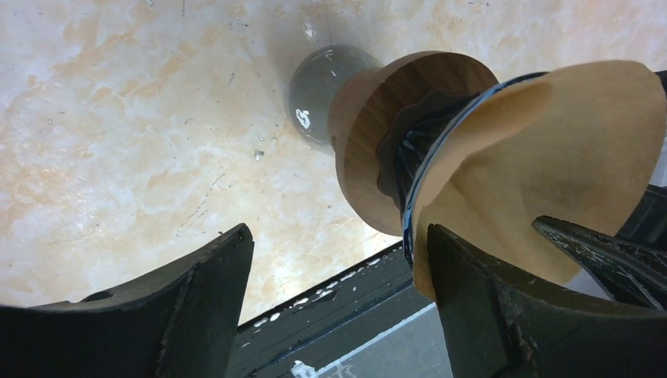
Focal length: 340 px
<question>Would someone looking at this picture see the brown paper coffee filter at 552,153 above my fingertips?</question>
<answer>yes</answer>
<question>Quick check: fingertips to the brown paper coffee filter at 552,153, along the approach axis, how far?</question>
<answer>0.023 metres</answer>
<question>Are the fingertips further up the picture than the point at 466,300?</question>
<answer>yes</answer>
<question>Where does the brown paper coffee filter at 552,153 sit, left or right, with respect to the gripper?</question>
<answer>right</answer>
